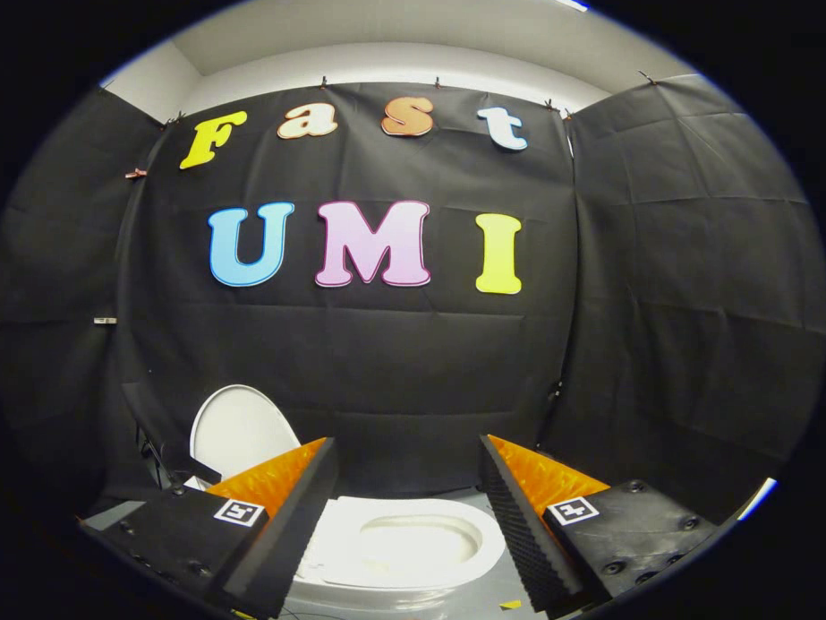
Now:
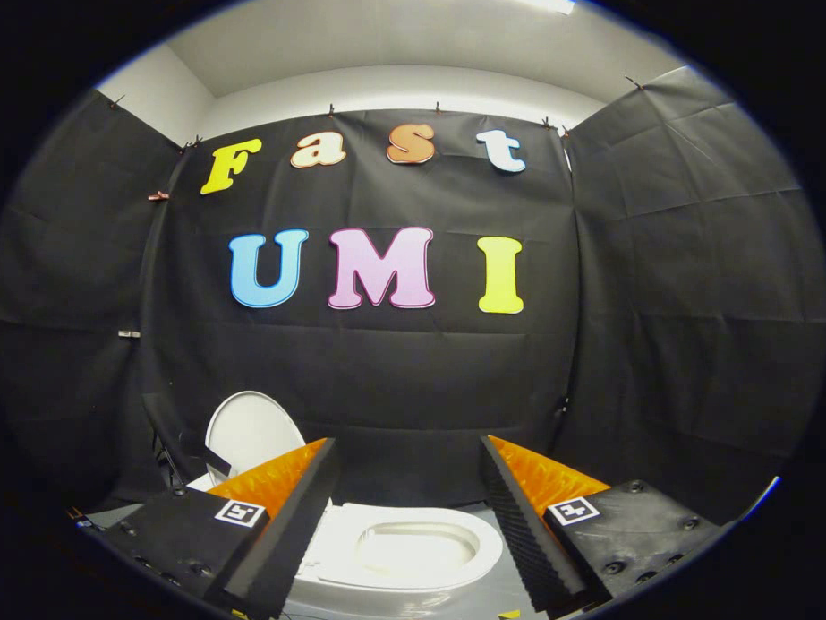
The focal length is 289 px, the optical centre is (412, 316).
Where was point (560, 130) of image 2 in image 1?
[563, 112]
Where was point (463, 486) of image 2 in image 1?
[458, 471]
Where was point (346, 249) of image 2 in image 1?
[336, 223]
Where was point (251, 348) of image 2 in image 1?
[233, 330]
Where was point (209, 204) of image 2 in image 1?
[189, 179]
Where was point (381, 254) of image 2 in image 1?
[373, 228]
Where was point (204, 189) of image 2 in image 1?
[183, 163]
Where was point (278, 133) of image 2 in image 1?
[266, 106]
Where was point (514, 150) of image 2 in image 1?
[515, 128]
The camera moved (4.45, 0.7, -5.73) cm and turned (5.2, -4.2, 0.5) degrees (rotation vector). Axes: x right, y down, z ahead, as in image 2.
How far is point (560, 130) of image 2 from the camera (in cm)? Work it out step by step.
In image 1: (563, 112)
Lens distortion: too large to triangulate
Depth ≈ 95.1 cm
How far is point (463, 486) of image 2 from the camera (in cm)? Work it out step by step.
In image 1: (458, 471)
Lens distortion: too large to triangulate
Depth ≈ 98.1 cm
